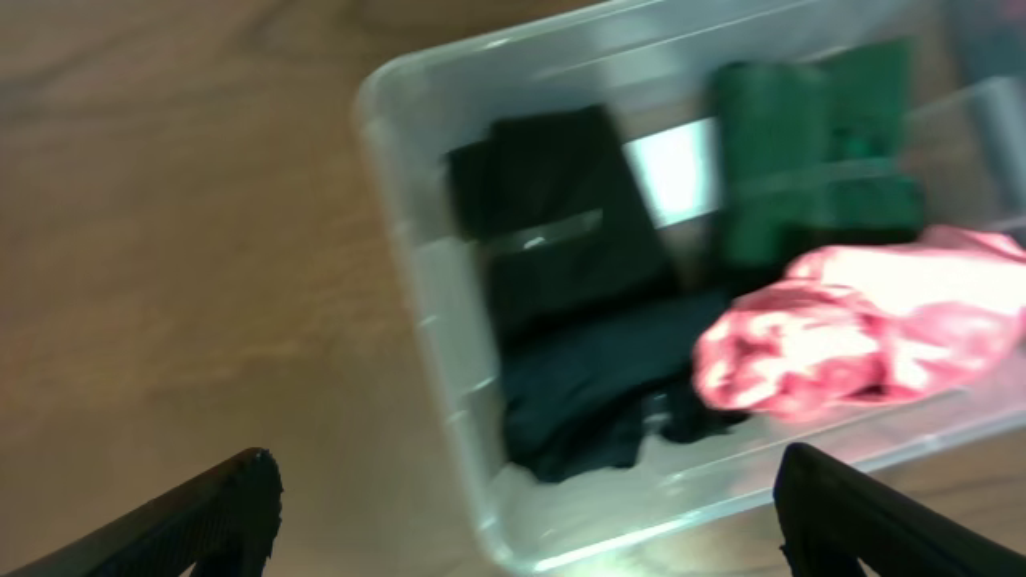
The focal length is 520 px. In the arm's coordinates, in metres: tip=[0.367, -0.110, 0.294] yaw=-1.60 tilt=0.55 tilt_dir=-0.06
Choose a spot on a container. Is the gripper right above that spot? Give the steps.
Container: at (626, 55)
Spot straight below the gripper: (508, 380)
Gap right in the image ≈ 0.069 m
Gap up in the image ≈ 0.196 m
Image right, in the arm's axes = (cos(yaw), sin(yaw)) = (cos(-1.60), sin(-1.60)) = (-0.029, -1.000)
Image up, in the arm's axes = (-sin(yaw), cos(yaw)) = (1.000, -0.029)
Move = gap right × image right + gap up × image up = 0.069 × (-0.029, -1.000) + 0.196 × (1.000, -0.029) = (0.194, -0.075) m
Target = tip + move = (0.367, -0.110) + (0.194, -0.075) = (0.561, -0.185) m
Distance to move = √(0.194² + (-0.075)²) = 0.208 m
Lined up (within 0.02 m)? 0.208 ≥ 0.02, so no
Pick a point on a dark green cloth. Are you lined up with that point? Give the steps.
Dark green cloth: at (810, 117)
Spot straight below the gripper: (508, 380)
Gap right in the image ≈ 0.197 m
Gap up in the image ≈ 0.170 m
Image right, in the arm's axes = (cos(yaw), sin(yaw)) = (cos(-1.60), sin(-1.60)) = (-0.029, -1.000)
Image up, in the arm's axes = (-sin(yaw), cos(yaw)) = (1.000, -0.029)
Move = gap right × image right + gap up × image up = 0.197 × (-0.029, -1.000) + 0.170 × (1.000, -0.029) = (0.164, -0.202) m
Target = tip + move = (0.367, -0.110) + (0.164, -0.202) = (0.531, -0.312) m
Distance to move = √(0.164² + (-0.202)²) = 0.260 m
Lined up (within 0.02 m)? 0.260 ≥ 0.02, so no
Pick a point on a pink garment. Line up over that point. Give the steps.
Pink garment: at (885, 321)
Spot straight below the gripper: (508, 380)
Gap right in the image ≈ 0.218 m
Gap up in the image ≈ 0.035 m
Image right, in the arm's axes = (cos(yaw), sin(yaw)) = (cos(-1.60), sin(-1.60)) = (-0.029, -1.000)
Image up, in the arm's axes = (-sin(yaw), cos(yaw)) = (1.000, -0.029)
Move = gap right × image right + gap up × image up = 0.218 × (-0.029, -1.000) + 0.035 × (1.000, -0.029) = (0.029, -0.219) m
Target = tip + move = (0.367, -0.110) + (0.029, -0.219) = (0.396, -0.329) m
Distance to move = √(0.029² + (-0.219)²) = 0.221 m
Already lined up (within 0.02 m)? 0.221 ≥ 0.02, so no
